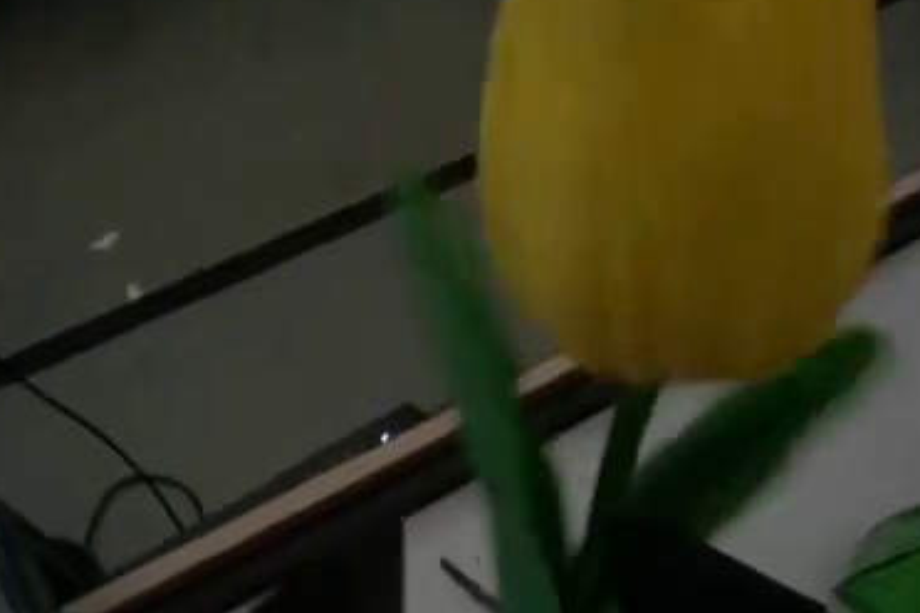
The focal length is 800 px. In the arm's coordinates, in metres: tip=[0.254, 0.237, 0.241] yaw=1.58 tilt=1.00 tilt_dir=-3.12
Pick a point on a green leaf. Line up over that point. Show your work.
Green leaf: pixel (706, 473)
Going straight down, the gripper lands at: (519, 554)
Error right in the picture ≈ 0.027 m
Error up in the picture ≈ 0.012 m
Picture right, in the arm's axes = (cos(yaw), sin(yaw)) = (cos(1.58), sin(1.58)) = (-0.009, 1.000)
Picture up, in the arm's axes = (-sin(yaw), cos(yaw)) = (-1.000, -0.009)
Move = error right × picture right + error up × picture up = 0.027 × (-0.009, 1.000) + 0.012 × (-1.000, -0.009) = (-0.012, 0.027) m
Goal = tip + move = (0.254, 0.237) + (-0.012, 0.027) = (0.242, 0.264) m
Distance to move = √((-0.012)² + 0.027²) = 0.030 m
Lined up before the move (within 0.02 m)? 0.030 ≥ 0.02, so no
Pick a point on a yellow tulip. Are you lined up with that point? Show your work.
Yellow tulip: pixel (683, 156)
Going straight down, the gripper lands at: (519, 554)
Error right in the picture ≈ 0.014 m
Error up in the picture ≈ 0.015 m
Picture right, in the arm's axes = (cos(yaw), sin(yaw)) = (cos(1.58), sin(1.58)) = (-0.009, 1.000)
Picture up, in the arm's axes = (-sin(yaw), cos(yaw)) = (-1.000, -0.009)
Move = error right × picture right + error up × picture up = 0.014 × (-0.009, 1.000) + 0.015 × (-1.000, -0.009) = (-0.015, 0.014) m
Goal = tip + move = (0.254, 0.237) + (-0.015, 0.014) = (0.239, 0.251) m
Distance to move = √((-0.015)² + 0.014²) = 0.021 m
Lined up (within 0.02 m)? 0.021 ≥ 0.02, so no
